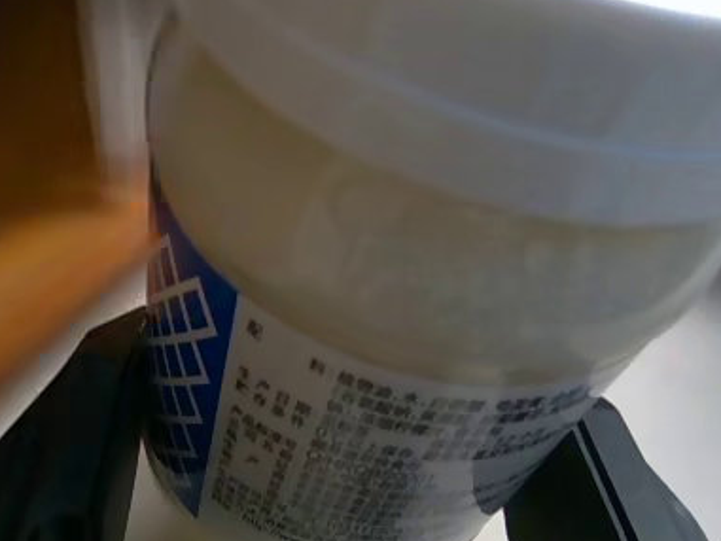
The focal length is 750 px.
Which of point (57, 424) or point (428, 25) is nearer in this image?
point (428, 25)

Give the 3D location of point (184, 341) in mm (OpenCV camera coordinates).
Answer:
(-18, 7, 73)

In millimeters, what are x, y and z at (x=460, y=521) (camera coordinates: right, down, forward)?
(11, 28, 83)

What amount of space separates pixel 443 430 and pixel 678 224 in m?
0.03

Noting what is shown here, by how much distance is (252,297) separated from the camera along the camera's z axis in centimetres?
6.4

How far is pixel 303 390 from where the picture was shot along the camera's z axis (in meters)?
0.07

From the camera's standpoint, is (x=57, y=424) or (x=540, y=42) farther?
(x=57, y=424)

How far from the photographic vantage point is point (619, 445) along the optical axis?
84mm

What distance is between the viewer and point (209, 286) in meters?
0.07

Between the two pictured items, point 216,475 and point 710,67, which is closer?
point 710,67

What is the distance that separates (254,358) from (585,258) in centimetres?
3.0

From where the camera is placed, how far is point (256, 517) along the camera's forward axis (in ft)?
0.27

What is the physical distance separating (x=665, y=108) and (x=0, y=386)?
5.35 inches

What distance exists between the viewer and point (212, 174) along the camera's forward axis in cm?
6.2

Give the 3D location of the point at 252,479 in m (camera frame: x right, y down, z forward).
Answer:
(-0.011, 0.022, 0.077)

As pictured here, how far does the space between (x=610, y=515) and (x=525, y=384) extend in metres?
0.02

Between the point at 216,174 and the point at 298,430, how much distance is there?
2.6cm

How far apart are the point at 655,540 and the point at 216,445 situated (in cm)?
4.5

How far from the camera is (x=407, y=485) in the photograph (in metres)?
0.07

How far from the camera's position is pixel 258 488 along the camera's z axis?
0.255ft

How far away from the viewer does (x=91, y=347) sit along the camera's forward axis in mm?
86
